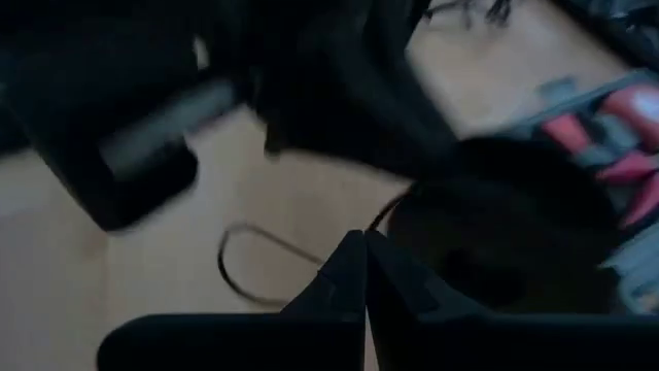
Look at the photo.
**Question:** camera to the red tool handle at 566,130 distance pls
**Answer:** 28.0cm.

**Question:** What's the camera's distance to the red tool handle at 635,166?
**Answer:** 25.4cm.

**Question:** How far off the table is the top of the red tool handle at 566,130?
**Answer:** 1.8cm.

